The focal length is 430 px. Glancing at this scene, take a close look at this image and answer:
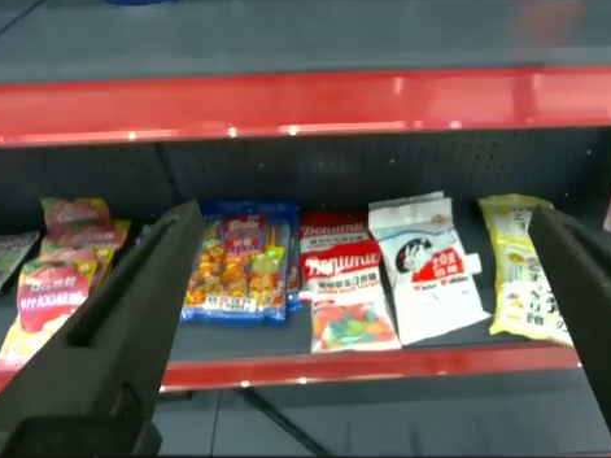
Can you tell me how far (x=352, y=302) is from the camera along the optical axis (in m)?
0.605

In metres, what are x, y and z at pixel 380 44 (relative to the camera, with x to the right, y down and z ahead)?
(0.055, -0.133, 0.305)

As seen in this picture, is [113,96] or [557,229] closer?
[557,229]

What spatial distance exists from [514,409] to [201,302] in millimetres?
716

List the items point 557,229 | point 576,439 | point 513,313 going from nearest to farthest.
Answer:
point 557,229, point 513,313, point 576,439

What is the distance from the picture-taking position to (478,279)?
645mm

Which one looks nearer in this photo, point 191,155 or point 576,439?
point 191,155

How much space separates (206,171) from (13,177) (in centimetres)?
32.6

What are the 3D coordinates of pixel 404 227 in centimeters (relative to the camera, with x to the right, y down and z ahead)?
(15.8, -0.2, 66.6)

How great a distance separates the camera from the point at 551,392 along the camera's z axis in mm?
901

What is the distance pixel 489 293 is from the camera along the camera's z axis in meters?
0.623

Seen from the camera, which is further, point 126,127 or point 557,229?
point 126,127

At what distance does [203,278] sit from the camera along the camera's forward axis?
0.655 m

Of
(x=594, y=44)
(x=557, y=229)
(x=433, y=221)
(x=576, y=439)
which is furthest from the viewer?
(x=576, y=439)

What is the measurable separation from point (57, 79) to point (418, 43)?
0.817 ft

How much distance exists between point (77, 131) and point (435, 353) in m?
0.499

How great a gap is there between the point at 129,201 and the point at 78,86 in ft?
1.658

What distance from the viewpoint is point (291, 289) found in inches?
25.39

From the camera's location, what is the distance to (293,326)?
614 millimetres

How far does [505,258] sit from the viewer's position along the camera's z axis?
64.9 cm

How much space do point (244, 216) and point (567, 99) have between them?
1.771ft

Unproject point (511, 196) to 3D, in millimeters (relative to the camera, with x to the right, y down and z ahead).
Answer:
(378, -59, 751)

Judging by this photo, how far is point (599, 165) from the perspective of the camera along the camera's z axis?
708 mm
